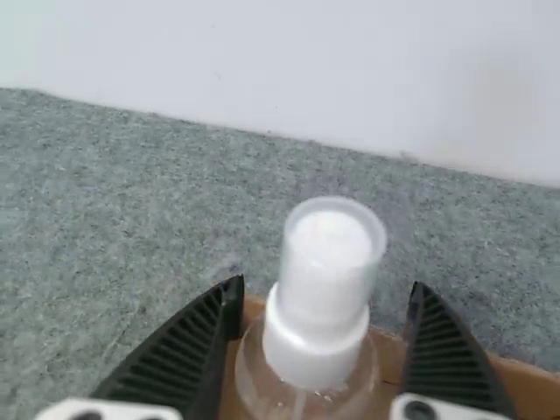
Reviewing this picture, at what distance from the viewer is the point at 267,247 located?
282 mm

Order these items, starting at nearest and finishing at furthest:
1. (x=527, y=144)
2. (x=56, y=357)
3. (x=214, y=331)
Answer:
1. (x=214, y=331)
2. (x=56, y=357)
3. (x=527, y=144)

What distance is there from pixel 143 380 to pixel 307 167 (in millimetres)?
266

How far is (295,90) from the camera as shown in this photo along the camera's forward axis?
32.3 centimetres

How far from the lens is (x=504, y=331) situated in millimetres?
253

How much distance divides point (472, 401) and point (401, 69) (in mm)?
262

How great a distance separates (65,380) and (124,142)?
0.640 ft

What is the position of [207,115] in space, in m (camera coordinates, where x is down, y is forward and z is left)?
(-0.087, 0.360, 0.073)

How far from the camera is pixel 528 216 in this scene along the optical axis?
317 mm

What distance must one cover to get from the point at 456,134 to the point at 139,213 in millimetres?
259

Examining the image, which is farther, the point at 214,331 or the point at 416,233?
the point at 416,233

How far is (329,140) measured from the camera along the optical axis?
35.8 cm

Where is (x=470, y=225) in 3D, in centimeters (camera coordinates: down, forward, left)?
(1.1, 30.9, -14.2)

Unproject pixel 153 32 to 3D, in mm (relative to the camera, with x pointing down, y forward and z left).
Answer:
(-138, 306, 104)

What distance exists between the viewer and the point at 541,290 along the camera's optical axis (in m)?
0.274

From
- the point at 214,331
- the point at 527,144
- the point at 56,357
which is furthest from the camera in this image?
the point at 527,144

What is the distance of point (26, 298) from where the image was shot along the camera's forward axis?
0.825ft

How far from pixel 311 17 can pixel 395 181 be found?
0.144 m

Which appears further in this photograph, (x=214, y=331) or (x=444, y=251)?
(x=444, y=251)

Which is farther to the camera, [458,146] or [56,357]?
[458,146]

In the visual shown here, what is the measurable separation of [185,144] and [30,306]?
166mm

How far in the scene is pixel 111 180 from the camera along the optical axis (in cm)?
31.4

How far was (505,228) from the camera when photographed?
1.014 feet
